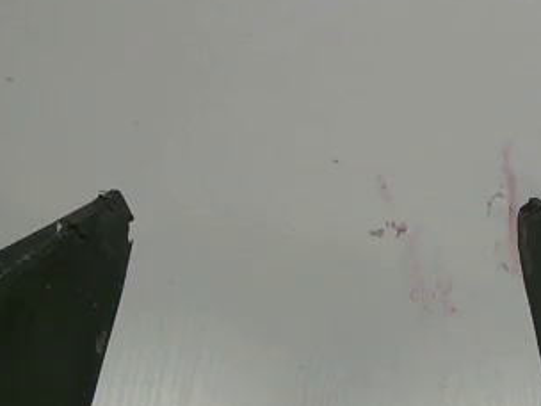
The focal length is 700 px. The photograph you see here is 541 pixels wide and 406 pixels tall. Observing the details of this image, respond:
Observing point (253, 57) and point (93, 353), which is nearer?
point (93, 353)

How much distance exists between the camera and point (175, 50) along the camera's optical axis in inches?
19.34

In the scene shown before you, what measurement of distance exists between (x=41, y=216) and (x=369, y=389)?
217 mm

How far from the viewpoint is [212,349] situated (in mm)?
411

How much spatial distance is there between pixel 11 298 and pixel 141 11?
0.430m

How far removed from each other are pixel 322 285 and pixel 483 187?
13.3 cm

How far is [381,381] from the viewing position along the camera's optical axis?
41.1 cm

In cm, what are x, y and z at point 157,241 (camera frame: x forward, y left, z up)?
(43.5, 6.6, -2.2)

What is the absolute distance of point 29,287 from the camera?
10.7cm

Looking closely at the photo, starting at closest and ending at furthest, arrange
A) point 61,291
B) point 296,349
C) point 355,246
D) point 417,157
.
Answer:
point 61,291, point 296,349, point 355,246, point 417,157

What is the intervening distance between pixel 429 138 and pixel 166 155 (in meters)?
0.180

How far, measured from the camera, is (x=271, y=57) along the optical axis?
1.625 feet

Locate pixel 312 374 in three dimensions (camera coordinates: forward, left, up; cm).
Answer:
(41.0, -2.5, -9.7)

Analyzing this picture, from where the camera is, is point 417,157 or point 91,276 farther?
point 417,157

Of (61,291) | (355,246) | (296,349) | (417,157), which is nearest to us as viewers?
(61,291)

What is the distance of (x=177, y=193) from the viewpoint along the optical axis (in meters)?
0.448

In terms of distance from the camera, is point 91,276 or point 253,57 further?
point 253,57

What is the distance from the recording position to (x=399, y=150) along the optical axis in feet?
1.556

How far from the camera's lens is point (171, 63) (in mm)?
487

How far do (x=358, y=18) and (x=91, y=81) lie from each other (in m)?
0.199

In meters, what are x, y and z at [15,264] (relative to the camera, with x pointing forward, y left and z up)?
(0.104, 0.036, -0.008)

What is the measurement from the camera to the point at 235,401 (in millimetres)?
401

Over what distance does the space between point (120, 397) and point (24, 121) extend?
0.184 meters
